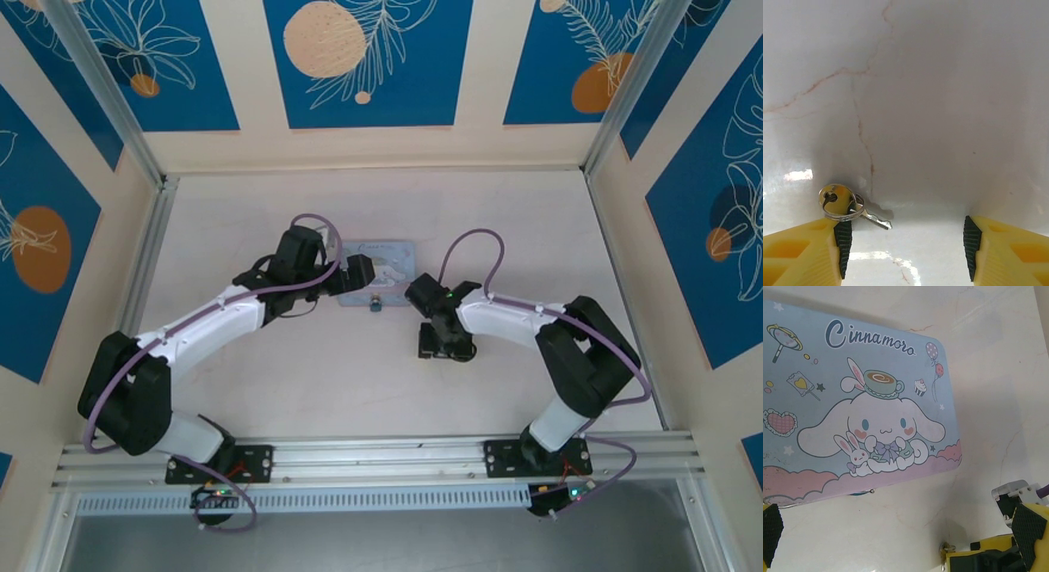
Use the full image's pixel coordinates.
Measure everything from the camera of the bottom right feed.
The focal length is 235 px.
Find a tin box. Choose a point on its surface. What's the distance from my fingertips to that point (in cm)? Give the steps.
Where the fingertips would meet: at (895, 515), depth ~ 9.4 cm
Tin box: at (849, 398), depth ~ 16.7 cm
Ahead = object depth - fingertip depth = 16.7 - 9.4 = 7.3 cm
Right of the fingertips ~ -3.1 cm
Down from the fingertips ~ -5.6 cm
Straight-line distance = sqrt(ahead**2 + right**2 + down**2) = sqrt(7.3**2 + (-3.1)**2 + (-5.6)**2) = 9.7 cm
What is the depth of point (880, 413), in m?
0.180
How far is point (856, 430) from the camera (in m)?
0.167
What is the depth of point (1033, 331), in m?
0.559
